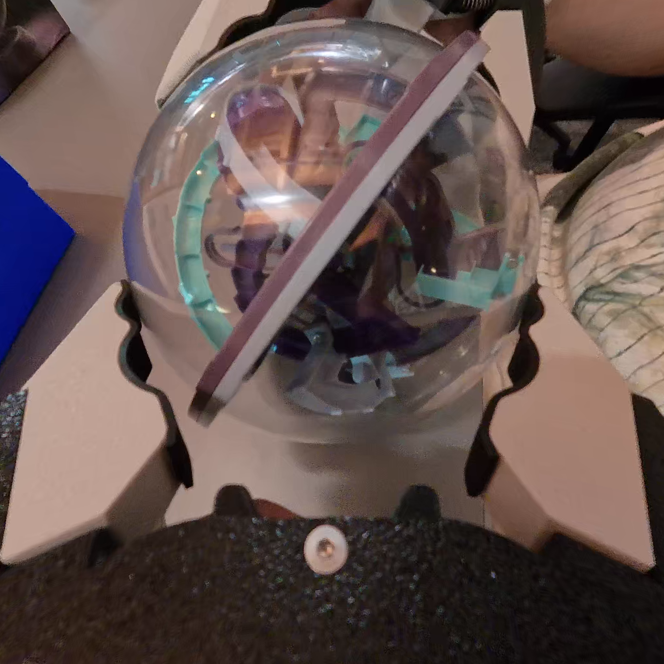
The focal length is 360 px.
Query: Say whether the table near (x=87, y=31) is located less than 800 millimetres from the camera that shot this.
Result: yes
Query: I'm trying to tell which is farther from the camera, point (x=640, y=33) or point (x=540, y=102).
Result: point (x=540, y=102)
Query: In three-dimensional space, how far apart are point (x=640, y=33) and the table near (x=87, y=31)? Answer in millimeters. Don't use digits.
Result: five hundred forty-eight millimetres
